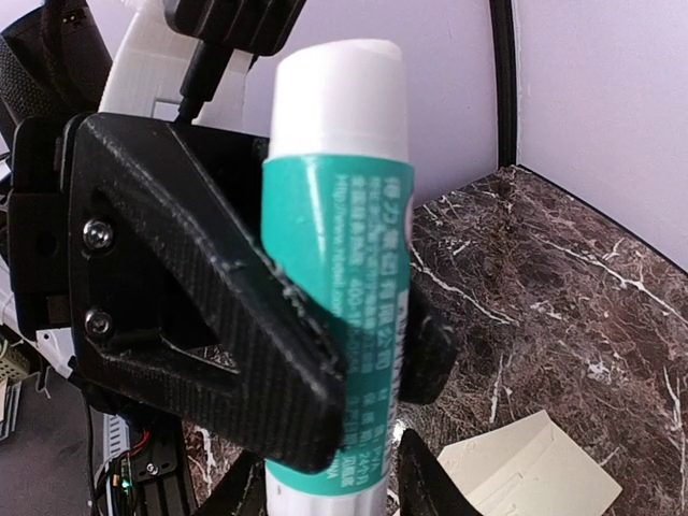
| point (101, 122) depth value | 0.062 meters. |
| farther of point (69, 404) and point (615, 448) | Point (69, 404). |
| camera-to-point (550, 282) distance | 0.437 meters. |
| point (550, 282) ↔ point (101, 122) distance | 0.509 meters. |
